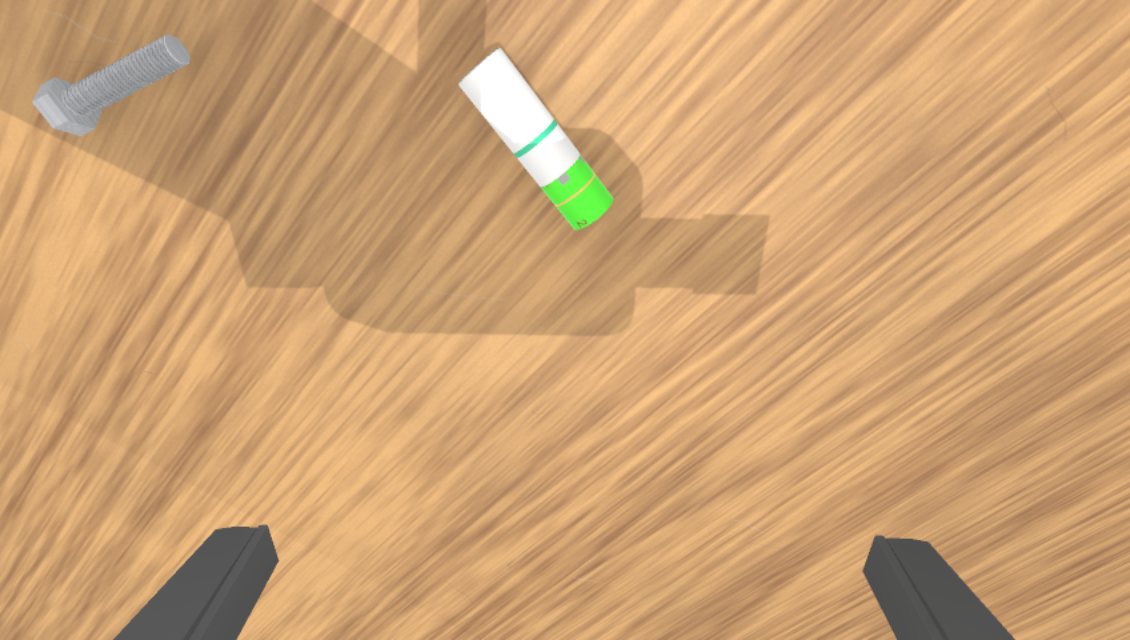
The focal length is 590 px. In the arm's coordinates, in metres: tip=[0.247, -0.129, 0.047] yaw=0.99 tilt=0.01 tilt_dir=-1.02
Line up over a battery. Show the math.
Battery: pixel (536, 139)
Spot straight below the gripper: (574, 293)
Error right in the picture ≈ -0.010 m
Error up in the picture ≈ 0.051 m
Picture right, in the arm's axes = (cos(yaw), sin(yaw)) = (cos(0.99), sin(0.99)) = (0.549, 0.836)
Picture up, in the arm's axes = (-sin(yaw), cos(yaw)) = (-0.836, 0.549)
Move = error right × picture right + error up × picture up = -0.010 × (0.549, 0.836) + 0.051 × (-0.836, 0.549) = (-0.048, 0.020) m
Target = tip + move = (0.247, -0.129) + (-0.048, 0.020) = (0.199, -0.109) m
Length of the move = √((-0.048)² + 0.020²) = 0.052 m
Lined up to begin with (within 0.02 m)? 0.052 ≥ 0.02, so no
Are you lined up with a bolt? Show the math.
Bolt: pixel (107, 86)
Spot straight below the gripper: (574, 293)
Error right in the picture ≈ -0.122 m
Error up in the picture ≈ 0.062 m
Picture right, in the arm's axes = (cos(yaw), sin(yaw)) = (cos(0.99), sin(0.99)) = (0.549, 0.836)
Picture up, in the arm's axes = (-sin(yaw), cos(yaw)) = (-0.836, 0.549)
Move = error right × picture right + error up × picture up = -0.122 × (0.549, 0.836) + 0.062 × (-0.836, 0.549) = (-0.119, -0.068) m
Target = tip + move = (0.247, -0.129) + (-0.119, -0.068) = (0.128, -0.197) m
Length of the move = √((-0.119)² + (-0.068)²) = 0.137 m
Lined up (within 0.02 m)? 0.137 ≥ 0.02, so no
